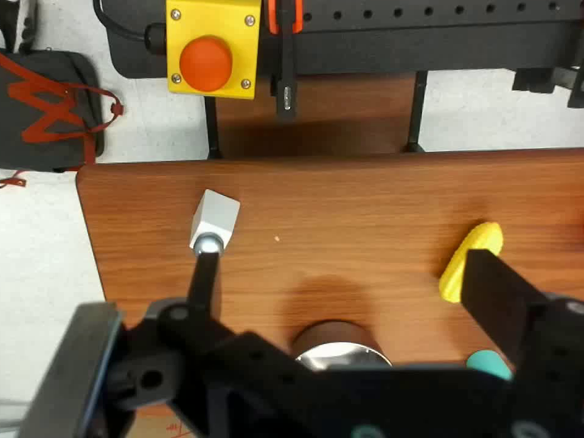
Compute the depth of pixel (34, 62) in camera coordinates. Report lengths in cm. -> roughly 94 centimeters
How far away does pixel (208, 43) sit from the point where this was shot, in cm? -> roughly 31 centimeters
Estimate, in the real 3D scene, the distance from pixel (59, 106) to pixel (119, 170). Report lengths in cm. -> roughly 72 centimeters
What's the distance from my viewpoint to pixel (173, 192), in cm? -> roughly 42 centimeters
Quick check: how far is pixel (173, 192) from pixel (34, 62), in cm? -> roughly 76 centimeters
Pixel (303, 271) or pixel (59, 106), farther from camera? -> pixel (59, 106)
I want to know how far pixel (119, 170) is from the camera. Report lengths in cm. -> roughly 41 centimeters
